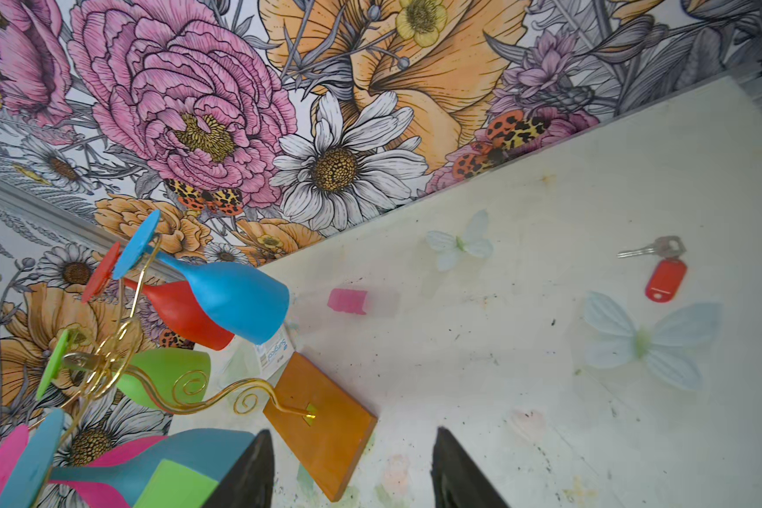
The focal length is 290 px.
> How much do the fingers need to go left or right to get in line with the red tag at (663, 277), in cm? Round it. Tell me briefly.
Probably 33cm right.
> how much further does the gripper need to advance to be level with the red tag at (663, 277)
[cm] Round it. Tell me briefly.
Close to 22cm.
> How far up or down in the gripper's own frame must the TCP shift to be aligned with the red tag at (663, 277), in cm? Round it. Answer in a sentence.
It's 5cm down.
